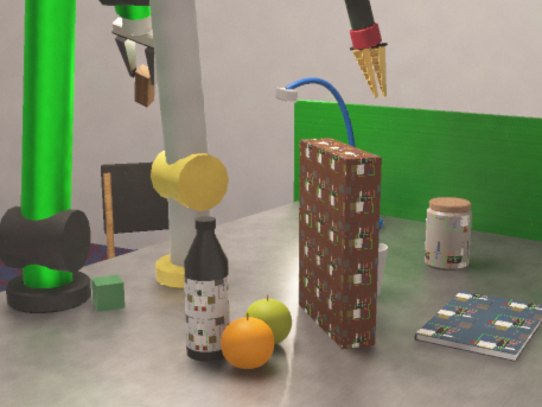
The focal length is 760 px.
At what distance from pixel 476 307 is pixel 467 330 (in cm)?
10.6

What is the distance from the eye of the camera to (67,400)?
3.264ft

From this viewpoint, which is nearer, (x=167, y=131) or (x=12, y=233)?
(x=12, y=233)

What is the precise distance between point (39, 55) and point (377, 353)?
732 millimetres

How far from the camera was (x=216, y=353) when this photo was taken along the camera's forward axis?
110.8cm

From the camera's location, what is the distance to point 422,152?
1.867 m

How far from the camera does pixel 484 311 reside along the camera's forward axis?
126.5 centimetres

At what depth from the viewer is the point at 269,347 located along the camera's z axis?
1.064 m

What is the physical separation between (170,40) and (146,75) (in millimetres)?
394

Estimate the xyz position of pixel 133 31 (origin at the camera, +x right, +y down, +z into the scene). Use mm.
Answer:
(-285, -356, 1601)

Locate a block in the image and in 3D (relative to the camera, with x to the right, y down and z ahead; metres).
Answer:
[108,293], at (-0.276, 0.153, 1.304)

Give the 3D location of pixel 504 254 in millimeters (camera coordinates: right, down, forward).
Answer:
(503, 110, 1625)

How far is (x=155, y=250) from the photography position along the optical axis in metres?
1.656

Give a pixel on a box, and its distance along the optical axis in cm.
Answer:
[339, 239], 112.4 cm

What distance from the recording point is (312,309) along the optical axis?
49.63 inches

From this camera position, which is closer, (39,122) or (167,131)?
(39,122)

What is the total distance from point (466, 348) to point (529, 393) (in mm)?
148

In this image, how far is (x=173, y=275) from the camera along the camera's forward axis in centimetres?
140.9

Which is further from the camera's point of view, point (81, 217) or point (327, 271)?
point (81, 217)

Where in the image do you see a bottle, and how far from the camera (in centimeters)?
[205, 293], 108.4 centimeters
